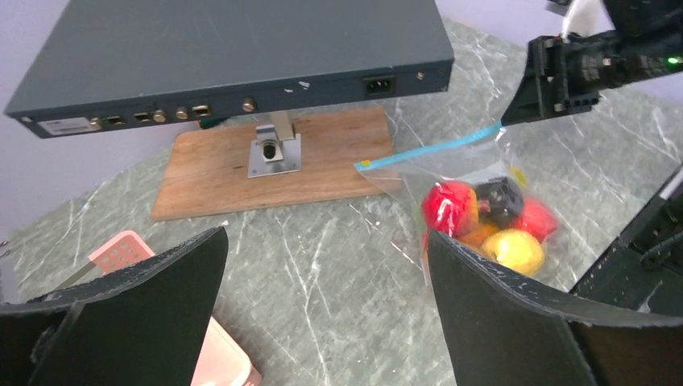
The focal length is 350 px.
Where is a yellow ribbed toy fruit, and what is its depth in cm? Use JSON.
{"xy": [511, 245], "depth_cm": 40.9}
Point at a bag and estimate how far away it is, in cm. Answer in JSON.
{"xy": [463, 208], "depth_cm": 42.8}
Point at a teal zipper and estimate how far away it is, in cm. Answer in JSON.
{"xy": [366, 165], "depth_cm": 61.4}
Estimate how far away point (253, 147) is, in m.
0.680
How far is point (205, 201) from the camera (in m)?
0.611
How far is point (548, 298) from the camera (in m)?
0.077
